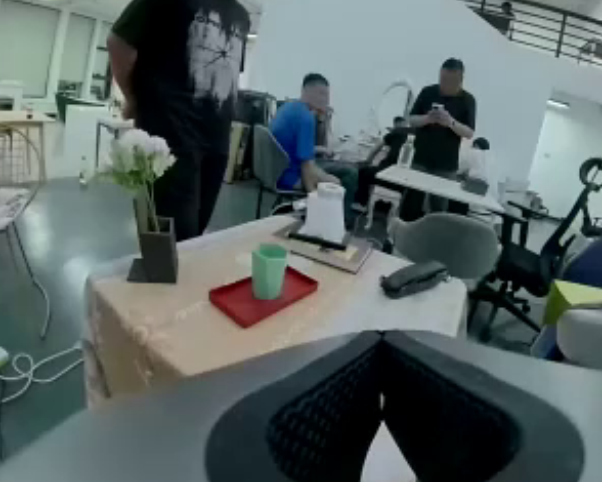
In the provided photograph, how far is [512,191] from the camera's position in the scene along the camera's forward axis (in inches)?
81.22

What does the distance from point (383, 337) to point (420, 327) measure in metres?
0.512

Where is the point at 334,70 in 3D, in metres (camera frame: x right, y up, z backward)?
(0.335, 2.011, -3.303)

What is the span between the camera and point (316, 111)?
2069mm

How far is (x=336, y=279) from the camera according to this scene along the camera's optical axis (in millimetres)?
696

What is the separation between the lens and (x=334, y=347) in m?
0.099

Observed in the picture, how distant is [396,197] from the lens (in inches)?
108.05

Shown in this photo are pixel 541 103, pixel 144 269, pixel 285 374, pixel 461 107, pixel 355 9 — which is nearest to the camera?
pixel 285 374

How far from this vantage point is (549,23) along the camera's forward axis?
2938 millimetres

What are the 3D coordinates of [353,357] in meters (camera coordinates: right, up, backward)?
(0.014, -0.035, -0.091)

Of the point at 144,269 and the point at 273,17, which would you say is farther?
the point at 273,17

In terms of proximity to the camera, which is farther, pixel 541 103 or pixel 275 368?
pixel 541 103

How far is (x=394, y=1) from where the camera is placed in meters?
2.768

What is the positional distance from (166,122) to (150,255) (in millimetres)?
546

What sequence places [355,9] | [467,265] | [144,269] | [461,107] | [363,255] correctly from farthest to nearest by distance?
1. [355,9]
2. [461,107]
3. [467,265]
4. [363,255]
5. [144,269]

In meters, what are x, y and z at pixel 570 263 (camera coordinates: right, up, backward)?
(1.011, -0.133, -0.912)

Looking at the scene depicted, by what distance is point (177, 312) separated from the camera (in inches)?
20.24

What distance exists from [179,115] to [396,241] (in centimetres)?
91.6

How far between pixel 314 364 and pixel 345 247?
68.6 cm

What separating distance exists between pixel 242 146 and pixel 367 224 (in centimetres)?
159.3

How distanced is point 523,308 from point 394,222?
4.336ft

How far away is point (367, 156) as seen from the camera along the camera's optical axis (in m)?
3.039
